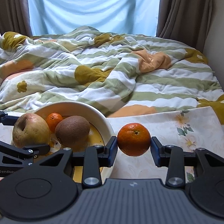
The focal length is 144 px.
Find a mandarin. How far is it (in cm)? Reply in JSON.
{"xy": [134, 139], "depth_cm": 12.5}
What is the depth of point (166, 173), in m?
0.21
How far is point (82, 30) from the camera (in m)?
0.98
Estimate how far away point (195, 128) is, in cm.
27.7
